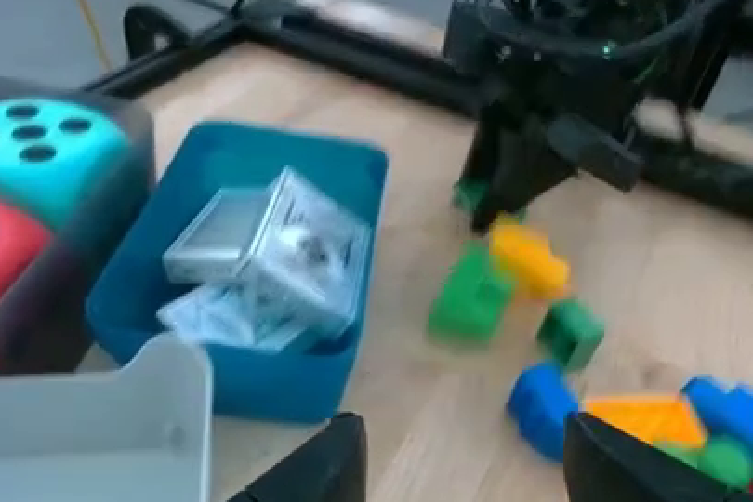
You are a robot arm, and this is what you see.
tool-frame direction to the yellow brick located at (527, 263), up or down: down
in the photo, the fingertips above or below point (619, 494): above
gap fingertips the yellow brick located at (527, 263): 30.3 centimeters
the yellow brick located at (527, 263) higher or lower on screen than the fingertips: higher
